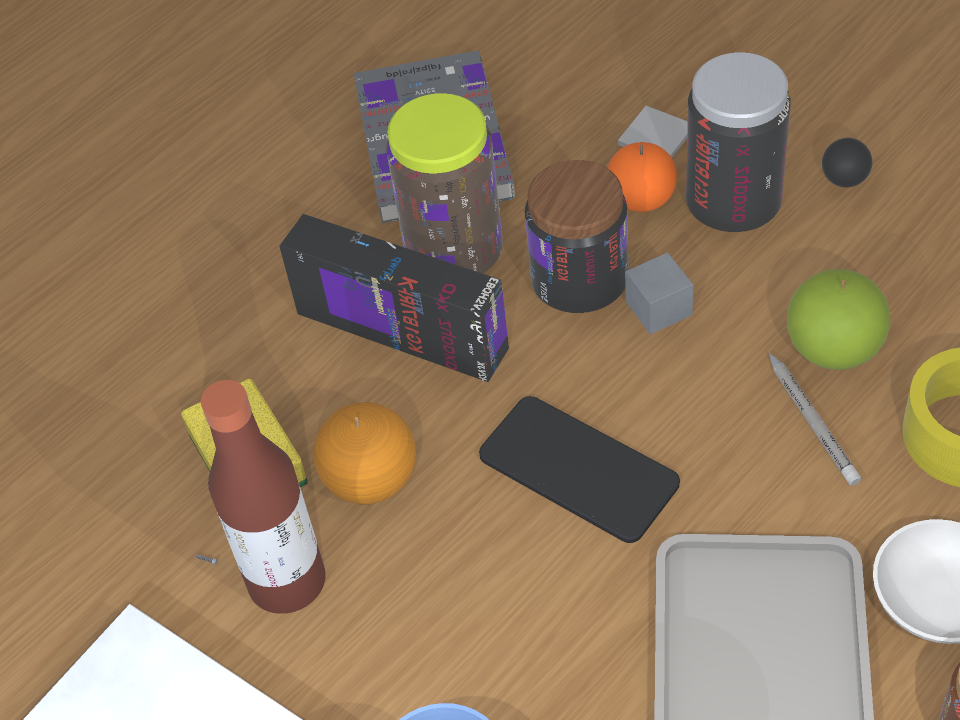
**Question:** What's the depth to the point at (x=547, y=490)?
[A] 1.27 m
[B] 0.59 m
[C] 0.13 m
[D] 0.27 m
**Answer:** [A] 1.27 m

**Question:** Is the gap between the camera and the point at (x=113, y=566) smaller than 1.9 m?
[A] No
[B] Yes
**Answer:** [B] Yes

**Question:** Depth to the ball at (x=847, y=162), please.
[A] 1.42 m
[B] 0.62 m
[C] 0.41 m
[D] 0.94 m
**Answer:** [A] 1.42 m

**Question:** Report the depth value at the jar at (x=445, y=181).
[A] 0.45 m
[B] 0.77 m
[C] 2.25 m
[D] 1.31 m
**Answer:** [D] 1.31 m

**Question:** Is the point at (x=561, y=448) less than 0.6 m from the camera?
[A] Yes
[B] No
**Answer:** [B] No

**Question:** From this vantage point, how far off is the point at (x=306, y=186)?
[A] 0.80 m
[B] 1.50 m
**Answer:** [B] 1.50 m

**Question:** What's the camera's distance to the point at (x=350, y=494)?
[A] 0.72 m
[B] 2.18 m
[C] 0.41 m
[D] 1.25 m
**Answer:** [D] 1.25 m

